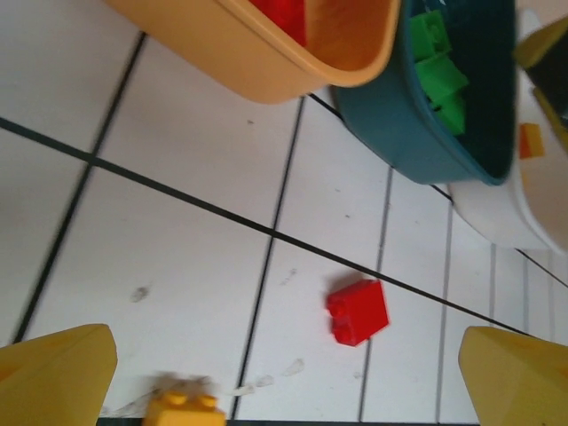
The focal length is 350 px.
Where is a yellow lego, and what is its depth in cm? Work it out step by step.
Pixel: (172, 408)
Opposite edges: (148, 408), (216, 408)
Span in the image = 216 − 148 = 68 px
True span ≈ 3.0 cm
Distance = focal length × true span / span in the image = 350 × 3.0 / 68 = 15.4 cm
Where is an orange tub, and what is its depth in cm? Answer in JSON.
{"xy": [225, 37], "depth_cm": 14.5}
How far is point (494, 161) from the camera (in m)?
0.282
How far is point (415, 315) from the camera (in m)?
0.283
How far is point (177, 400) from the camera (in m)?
0.150
